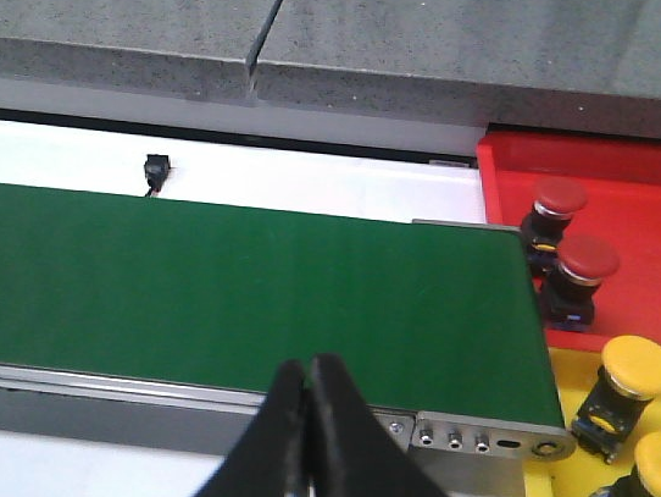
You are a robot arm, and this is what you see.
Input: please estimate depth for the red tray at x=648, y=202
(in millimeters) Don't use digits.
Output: Five hundred sixty millimetres
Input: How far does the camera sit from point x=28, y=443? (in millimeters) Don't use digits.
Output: Three hundred sixty-two millimetres
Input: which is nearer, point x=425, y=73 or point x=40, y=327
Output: Point x=40, y=327
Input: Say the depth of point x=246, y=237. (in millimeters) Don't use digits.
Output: Four hundred millimetres
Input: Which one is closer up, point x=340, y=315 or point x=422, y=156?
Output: Point x=340, y=315
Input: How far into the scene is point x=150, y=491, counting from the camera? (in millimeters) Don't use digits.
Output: Three hundred forty-seven millimetres
